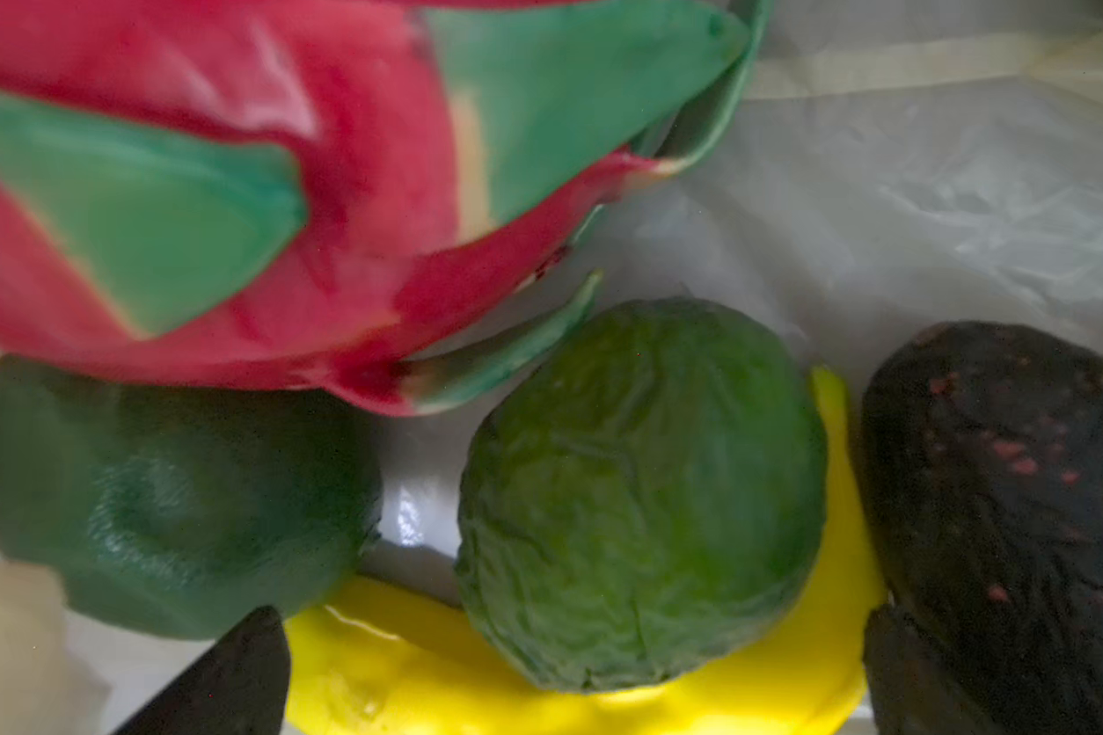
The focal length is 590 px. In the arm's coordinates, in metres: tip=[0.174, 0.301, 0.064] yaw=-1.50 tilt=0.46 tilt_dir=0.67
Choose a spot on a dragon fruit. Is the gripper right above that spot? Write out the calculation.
Dragon fruit: at (216, 71)
Spot straight below the gripper: (570, 635)
Offset right in the picture ~ -0.024 m
Offset up in the picture ~ 0.074 m
Picture right, in the arm's axes = (cos(yaw), sin(yaw)) = (cos(-1.50), sin(-1.50)) = (0.071, -0.997)
Picture up, in the arm's axes = (-sin(yaw), cos(yaw)) = (0.997, 0.071)
Move = offset right * picture right + offset up * picture up = -0.024 * (0.071, -0.997) + 0.074 * (0.997, 0.071) = (0.072, 0.029) m
Target = tip + move = (0.174, 0.301) + (0.072, 0.029) = (0.246, 0.330) m
Distance to move = sqrt(0.072**2 + 0.029**2) = 0.078 m
Lined up (within 0.02 m)? 0.078 >= 0.02, so no
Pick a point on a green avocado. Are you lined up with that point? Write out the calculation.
Green avocado: at (644, 467)
Spot straight below the gripper: (570, 635)
Offset right in the picture ~ 0.011 m
Offset up in the picture ~ 0.026 m
Picture right, in the arm's axes = (cos(yaw), sin(yaw)) = (cos(-1.50), sin(-1.50)) = (0.071, -0.997)
Picture up, in the arm's axes = (-sin(yaw), cos(yaw)) = (0.997, 0.071)
Move = offset right * picture right + offset up * picture up = 0.011 * (0.071, -0.997) + 0.026 * (0.997, 0.071) = (0.027, -0.009) m
Target = tip + move = (0.174, 0.301) + (0.027, -0.009) = (0.201, 0.292) m
Distance to move = sqrt(0.027**2 + (-0.009)**2) = 0.028 m
Lined up (within 0.02 m)? 0.028 >= 0.02, so no
